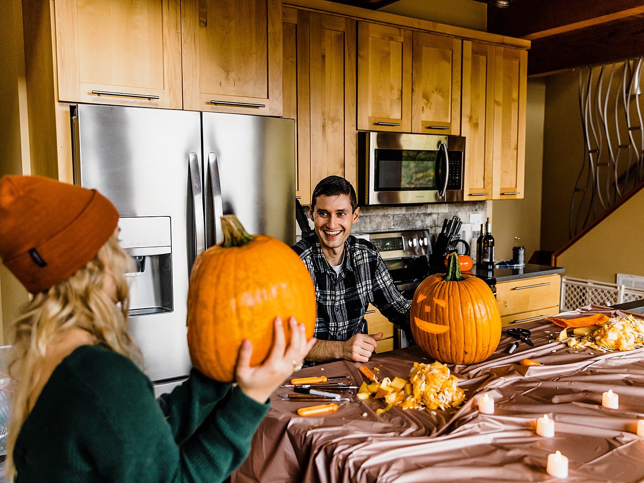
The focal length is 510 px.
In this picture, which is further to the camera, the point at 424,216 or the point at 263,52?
the point at 424,216

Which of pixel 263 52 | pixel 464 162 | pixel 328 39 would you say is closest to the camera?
pixel 263 52

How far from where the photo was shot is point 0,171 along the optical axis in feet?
10.4

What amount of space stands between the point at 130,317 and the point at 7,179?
1.64 meters

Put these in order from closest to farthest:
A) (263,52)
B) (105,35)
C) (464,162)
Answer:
(105,35) < (263,52) < (464,162)

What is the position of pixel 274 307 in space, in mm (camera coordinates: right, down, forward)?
(-81, 112, 876)

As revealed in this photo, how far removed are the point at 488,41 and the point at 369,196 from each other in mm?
1682

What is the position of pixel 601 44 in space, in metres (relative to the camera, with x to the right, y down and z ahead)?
(2.40, -1.69, 4.39)

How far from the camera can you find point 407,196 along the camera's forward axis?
358 cm

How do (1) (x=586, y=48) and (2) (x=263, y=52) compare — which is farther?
(1) (x=586, y=48)

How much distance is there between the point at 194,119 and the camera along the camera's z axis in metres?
2.39

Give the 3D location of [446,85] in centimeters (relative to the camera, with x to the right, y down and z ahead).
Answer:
(91, -114, 373)

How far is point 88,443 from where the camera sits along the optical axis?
77cm

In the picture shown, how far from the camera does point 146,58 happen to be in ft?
7.62

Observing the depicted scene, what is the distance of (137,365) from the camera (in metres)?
0.91

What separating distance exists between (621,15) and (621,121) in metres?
2.92

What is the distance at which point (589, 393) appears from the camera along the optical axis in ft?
4.56

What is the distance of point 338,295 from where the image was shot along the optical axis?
231 centimetres

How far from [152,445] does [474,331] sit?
107 centimetres

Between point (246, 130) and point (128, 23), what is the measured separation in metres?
0.69

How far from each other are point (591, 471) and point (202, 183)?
1941 mm

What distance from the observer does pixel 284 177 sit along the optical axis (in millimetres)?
2677
